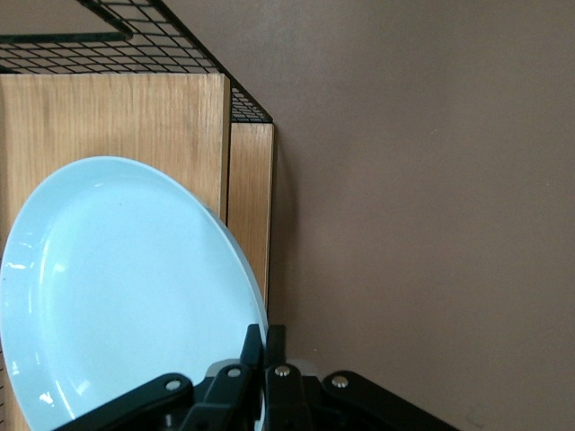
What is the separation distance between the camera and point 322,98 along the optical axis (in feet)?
1.147

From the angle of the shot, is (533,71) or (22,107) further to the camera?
(533,71)

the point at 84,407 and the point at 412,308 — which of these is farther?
the point at 412,308

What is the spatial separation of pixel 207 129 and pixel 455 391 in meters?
0.354

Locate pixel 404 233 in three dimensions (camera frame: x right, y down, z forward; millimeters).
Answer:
(116, 17, 349)

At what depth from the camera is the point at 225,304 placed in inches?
6.64

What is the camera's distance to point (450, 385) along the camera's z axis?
35.4 centimetres

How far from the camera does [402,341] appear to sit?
1.171ft

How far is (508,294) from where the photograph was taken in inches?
13.36

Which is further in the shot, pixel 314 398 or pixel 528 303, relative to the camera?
pixel 528 303

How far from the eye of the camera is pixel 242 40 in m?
0.356

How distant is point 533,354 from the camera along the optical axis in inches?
13.35

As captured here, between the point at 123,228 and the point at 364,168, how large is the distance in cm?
24.0

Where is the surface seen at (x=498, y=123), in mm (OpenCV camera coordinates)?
(198, -89, 328)

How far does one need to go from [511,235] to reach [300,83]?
25.6cm

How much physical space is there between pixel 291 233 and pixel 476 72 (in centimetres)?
23.7

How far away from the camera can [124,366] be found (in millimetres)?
189

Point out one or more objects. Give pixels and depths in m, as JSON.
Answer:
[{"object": "plate", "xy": [126, 287], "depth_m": 0.185}]
